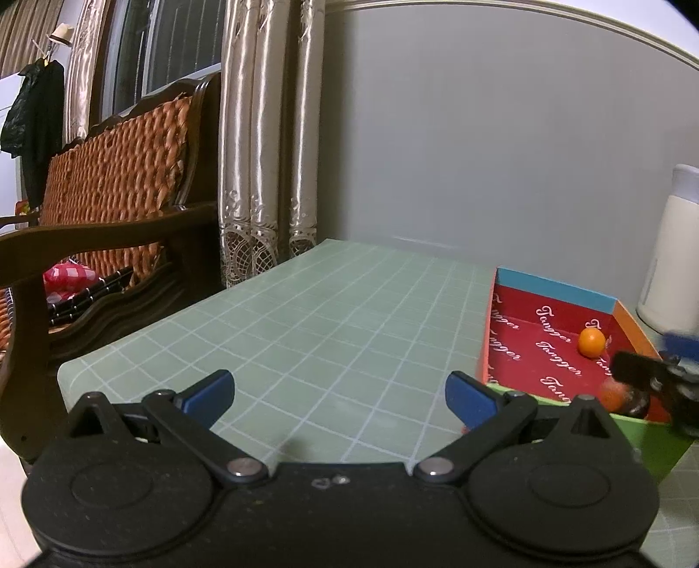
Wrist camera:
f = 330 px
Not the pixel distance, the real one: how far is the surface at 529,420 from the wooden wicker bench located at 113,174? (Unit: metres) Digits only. 1.09
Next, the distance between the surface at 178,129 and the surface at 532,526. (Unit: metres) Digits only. 0.82
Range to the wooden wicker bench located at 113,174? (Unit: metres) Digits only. 0.76
